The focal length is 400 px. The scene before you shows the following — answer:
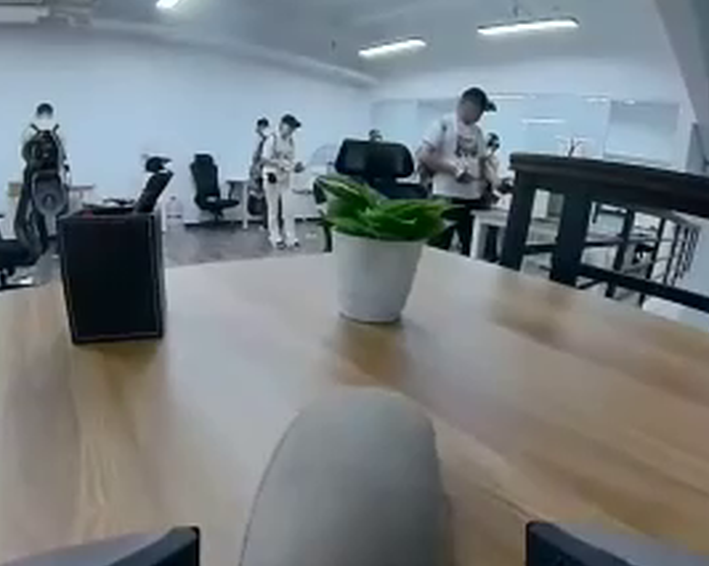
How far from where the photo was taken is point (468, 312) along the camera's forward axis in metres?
0.51

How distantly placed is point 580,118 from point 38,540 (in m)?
5.66

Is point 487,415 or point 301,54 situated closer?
point 487,415

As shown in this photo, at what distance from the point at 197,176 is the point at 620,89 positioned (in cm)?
551.5

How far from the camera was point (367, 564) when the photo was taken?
4.02 inches

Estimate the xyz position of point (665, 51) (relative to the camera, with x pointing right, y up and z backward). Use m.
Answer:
(3.573, 2.849, -3.654)

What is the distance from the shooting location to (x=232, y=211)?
5798 mm

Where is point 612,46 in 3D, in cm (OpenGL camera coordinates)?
(305.3, 297.4, -400.7)

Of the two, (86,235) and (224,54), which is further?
(224,54)

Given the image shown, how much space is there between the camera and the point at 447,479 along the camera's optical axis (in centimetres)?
20.9

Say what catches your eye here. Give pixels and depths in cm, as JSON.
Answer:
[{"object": "case", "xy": [346, 556], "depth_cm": 10.5}, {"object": "black box", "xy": [110, 277], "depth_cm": 33.2}, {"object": "white pot", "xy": [375, 251], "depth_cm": 40.7}]

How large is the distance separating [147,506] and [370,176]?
1662 millimetres

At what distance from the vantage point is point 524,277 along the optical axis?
76.0 centimetres

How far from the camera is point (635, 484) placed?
0.653 ft

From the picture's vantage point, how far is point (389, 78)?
19.269 feet

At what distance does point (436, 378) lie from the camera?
12.99 inches

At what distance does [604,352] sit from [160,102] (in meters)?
5.71
